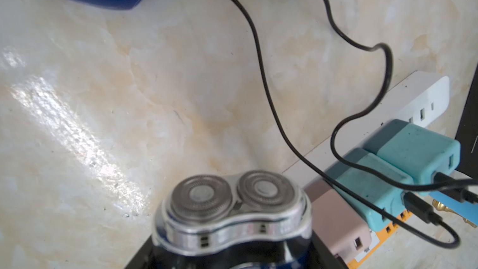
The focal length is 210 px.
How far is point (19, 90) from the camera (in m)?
0.113
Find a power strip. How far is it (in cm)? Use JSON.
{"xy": [421, 96], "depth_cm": 18.8}
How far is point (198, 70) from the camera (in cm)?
14.0
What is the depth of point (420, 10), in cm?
18.7
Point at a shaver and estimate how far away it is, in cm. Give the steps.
Position in the image: (231, 228)
Edges: (152, 240), (310, 240)
Span in pixels = 310 − 152 = 158 px
Real span ≈ 4.8 cm
Depth = focal length × real span / span in pixels = 210 × 4.8 / 158 = 6.4 cm
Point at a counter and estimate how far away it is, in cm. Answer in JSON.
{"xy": [65, 96], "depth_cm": 12.1}
